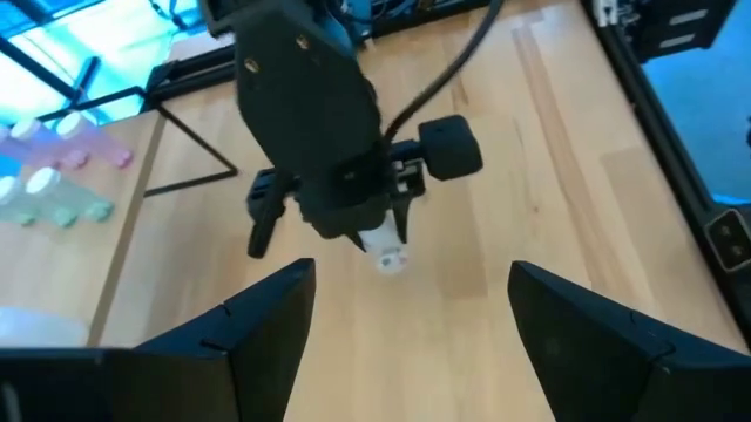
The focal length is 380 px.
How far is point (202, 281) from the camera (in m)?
0.489
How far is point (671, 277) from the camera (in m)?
0.337
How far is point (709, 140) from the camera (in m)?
1.117
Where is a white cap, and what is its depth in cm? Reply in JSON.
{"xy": [42, 182], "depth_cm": 32.5}
